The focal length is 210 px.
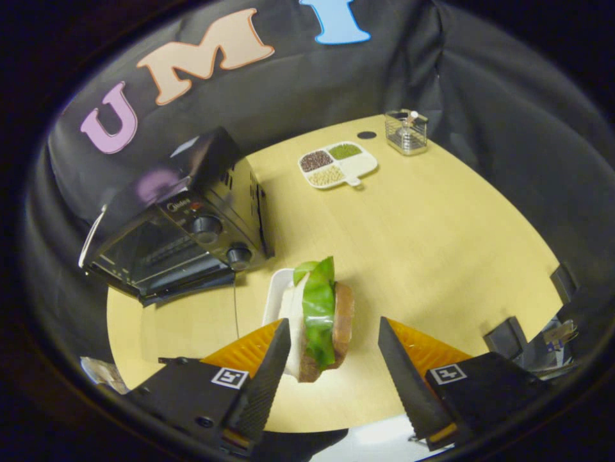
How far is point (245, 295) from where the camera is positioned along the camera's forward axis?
0.312 m

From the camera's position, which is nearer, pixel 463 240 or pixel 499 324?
pixel 499 324

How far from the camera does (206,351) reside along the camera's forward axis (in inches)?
10.41

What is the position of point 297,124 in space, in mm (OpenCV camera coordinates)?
(-43, -386, 590)

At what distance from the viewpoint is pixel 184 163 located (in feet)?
0.763

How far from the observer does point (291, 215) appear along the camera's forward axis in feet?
1.276

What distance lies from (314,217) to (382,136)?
0.357m

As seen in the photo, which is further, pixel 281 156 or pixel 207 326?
pixel 281 156

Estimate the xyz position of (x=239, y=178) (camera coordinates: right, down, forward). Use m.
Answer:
(-0.110, -0.095, 0.314)

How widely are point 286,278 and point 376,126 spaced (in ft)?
1.881

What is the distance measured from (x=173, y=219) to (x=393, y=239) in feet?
0.998

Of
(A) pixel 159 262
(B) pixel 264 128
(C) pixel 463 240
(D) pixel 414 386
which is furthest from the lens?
(B) pixel 264 128

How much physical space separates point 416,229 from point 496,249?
15.3 centimetres

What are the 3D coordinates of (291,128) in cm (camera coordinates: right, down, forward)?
(-6.1, -37.4, 59.8)

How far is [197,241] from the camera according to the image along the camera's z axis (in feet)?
0.795

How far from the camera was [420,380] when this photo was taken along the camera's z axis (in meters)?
0.055

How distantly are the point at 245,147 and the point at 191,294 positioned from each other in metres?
0.523

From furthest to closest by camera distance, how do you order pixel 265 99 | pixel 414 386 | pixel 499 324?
1. pixel 265 99
2. pixel 499 324
3. pixel 414 386

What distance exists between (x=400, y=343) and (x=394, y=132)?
47.1cm

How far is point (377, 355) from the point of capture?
20.9 cm

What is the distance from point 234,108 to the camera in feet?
1.617

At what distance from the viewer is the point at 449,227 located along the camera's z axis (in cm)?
28.9

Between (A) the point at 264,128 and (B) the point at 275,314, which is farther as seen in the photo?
(A) the point at 264,128
